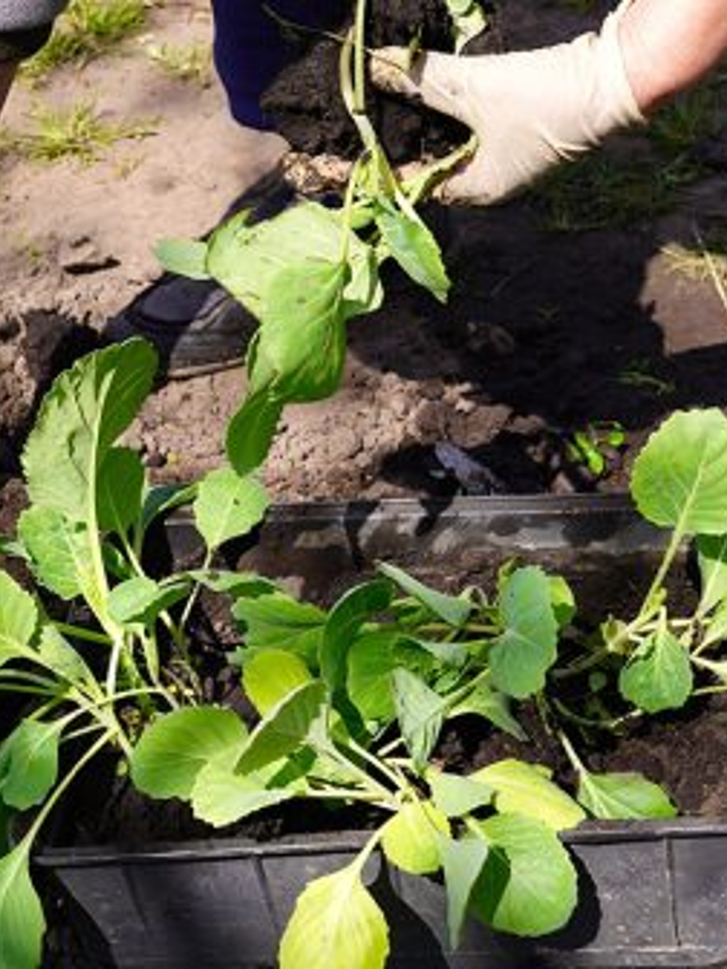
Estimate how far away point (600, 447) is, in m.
2.660
